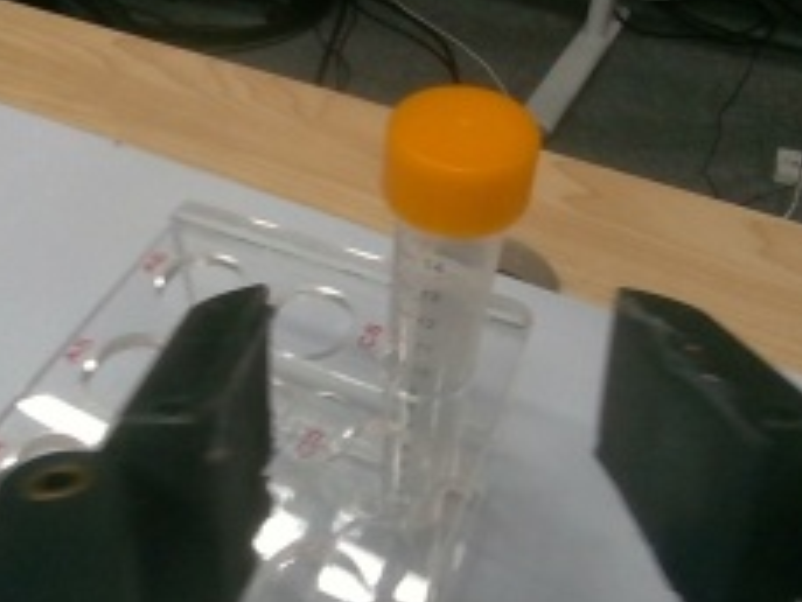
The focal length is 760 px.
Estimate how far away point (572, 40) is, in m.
1.569
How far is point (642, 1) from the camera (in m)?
1.643
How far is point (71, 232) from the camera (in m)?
0.264
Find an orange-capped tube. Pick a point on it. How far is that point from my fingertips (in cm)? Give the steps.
Where the fingertips would meet: pixel (423, 351), depth ≈ 11.2 cm
Orange-capped tube: pixel (464, 134), depth ≈ 9.9 cm
Ahead = object depth − fingertip depth = 9.9 − 11.2 = -1.3 cm
Right of the fingertips ≈ 0.4 cm
Down from the fingertips ≈ -2.9 cm
Total distance = √(ahead² + right² + down²) = √((-1.3)² + 0.4² + (-2.9)²) = 3.2 cm
